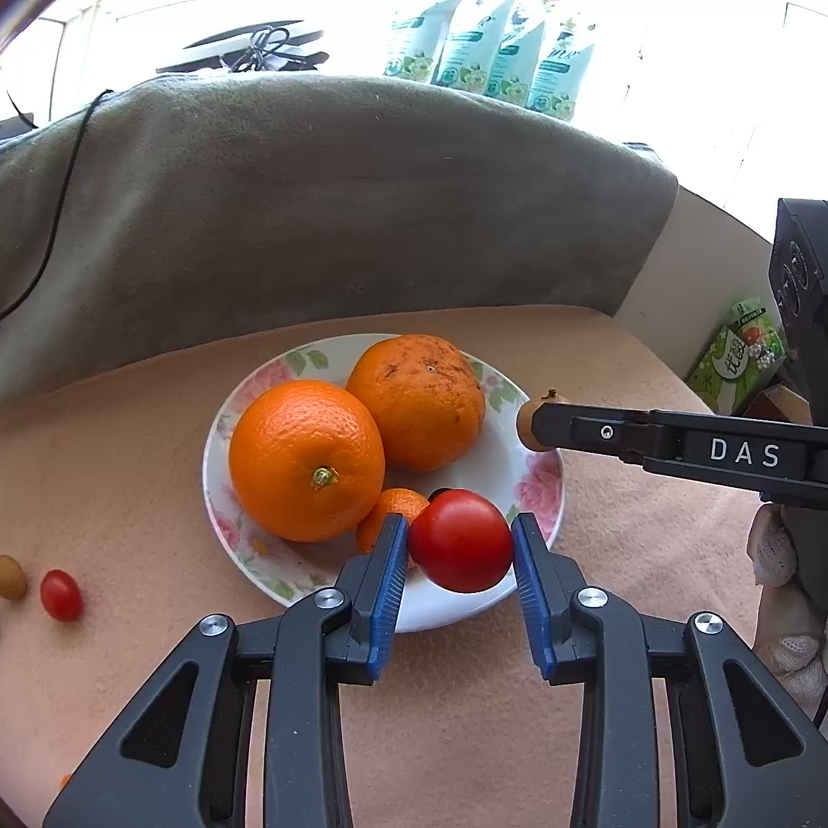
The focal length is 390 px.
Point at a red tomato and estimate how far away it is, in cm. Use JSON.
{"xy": [459, 539], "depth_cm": 10.7}
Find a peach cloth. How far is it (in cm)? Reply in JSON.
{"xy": [632, 530], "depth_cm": 21.3}
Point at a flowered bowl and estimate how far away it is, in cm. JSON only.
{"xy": [501, 470], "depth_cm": 20.9}
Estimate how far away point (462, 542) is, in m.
0.107
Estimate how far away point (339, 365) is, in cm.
23.2
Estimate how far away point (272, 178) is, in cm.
16.8
